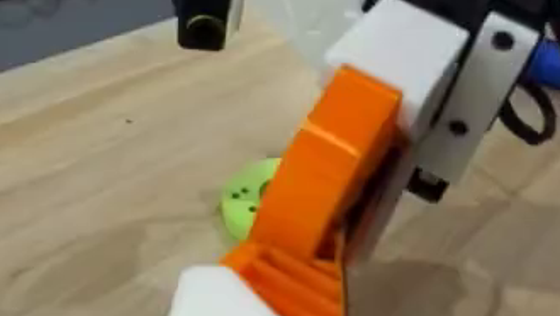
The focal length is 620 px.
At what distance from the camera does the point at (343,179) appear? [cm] That's 14.4 centimeters.
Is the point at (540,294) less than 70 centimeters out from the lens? yep
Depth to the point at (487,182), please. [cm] Estimated at 47.8 centimeters.
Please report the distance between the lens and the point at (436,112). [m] It's 0.225 meters away.
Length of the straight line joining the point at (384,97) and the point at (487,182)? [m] Around 0.349 meters.
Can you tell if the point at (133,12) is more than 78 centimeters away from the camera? yep
